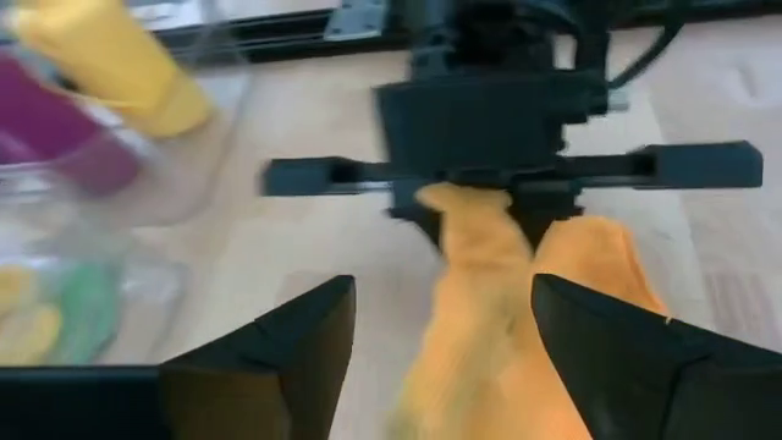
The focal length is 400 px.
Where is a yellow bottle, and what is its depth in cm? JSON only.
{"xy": [86, 32], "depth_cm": 31.7}
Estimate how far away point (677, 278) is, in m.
0.23
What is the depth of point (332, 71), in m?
0.44
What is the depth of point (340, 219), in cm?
31.7
